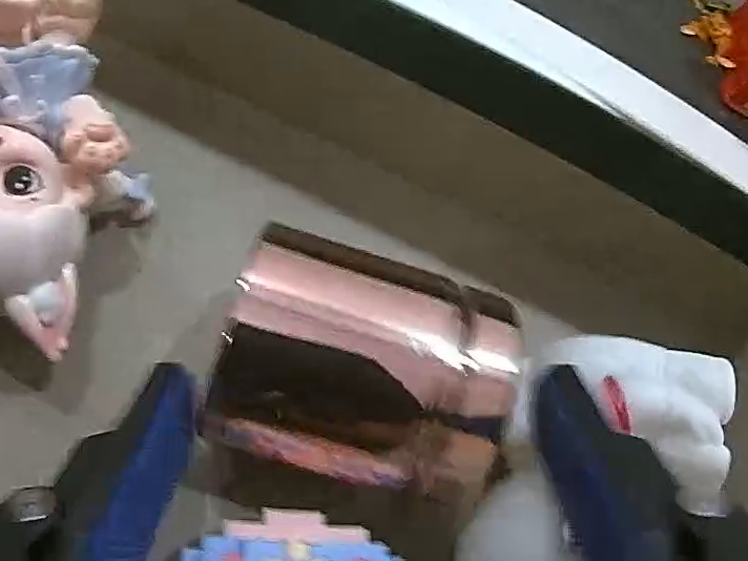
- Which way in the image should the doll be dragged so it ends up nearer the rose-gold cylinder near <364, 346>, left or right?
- Right.
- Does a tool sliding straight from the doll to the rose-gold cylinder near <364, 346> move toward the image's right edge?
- Yes.
